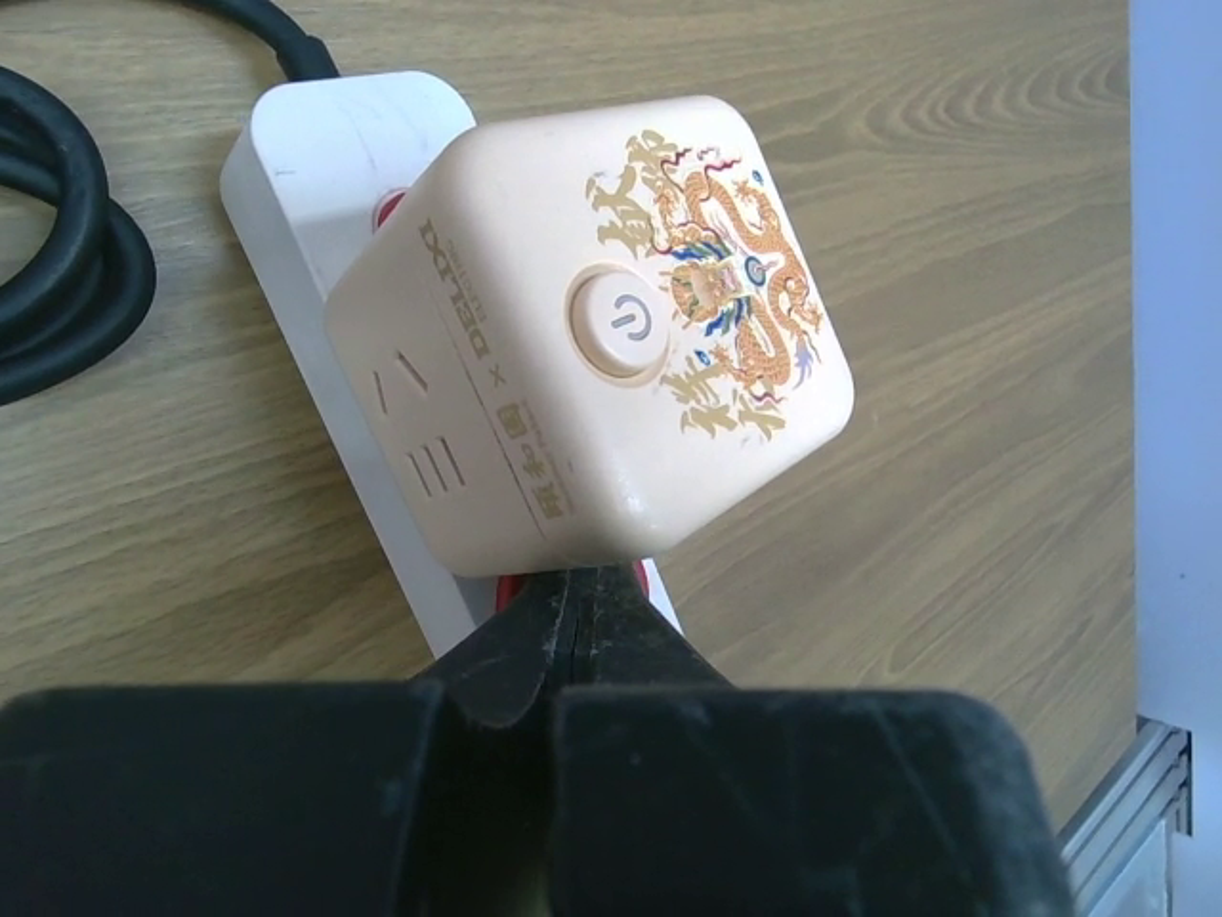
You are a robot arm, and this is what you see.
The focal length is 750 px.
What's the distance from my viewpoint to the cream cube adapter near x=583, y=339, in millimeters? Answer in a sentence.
From the viewpoint of this photo, the cream cube adapter near x=583, y=339 is 81 mm away.
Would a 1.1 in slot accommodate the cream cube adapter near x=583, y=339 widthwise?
No
